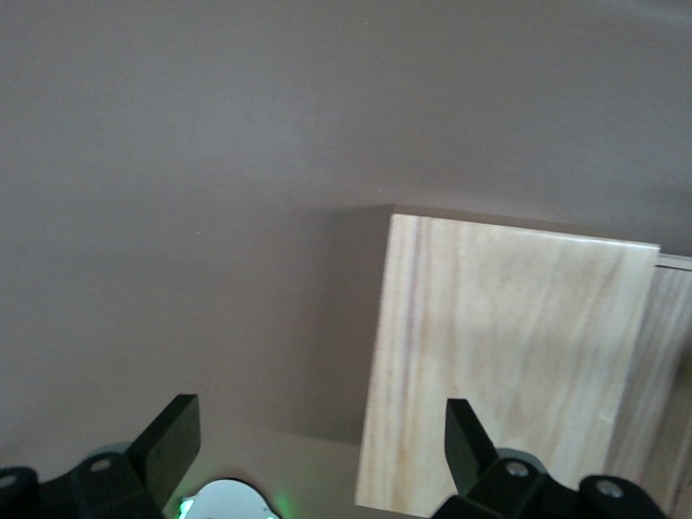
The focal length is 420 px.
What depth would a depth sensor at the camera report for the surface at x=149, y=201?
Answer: 674 mm.
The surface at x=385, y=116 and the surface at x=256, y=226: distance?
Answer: 257 mm.
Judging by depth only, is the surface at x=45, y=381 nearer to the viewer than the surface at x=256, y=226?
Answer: No.
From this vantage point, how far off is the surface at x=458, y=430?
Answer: 136 mm.
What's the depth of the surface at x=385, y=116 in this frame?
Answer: 607 mm.
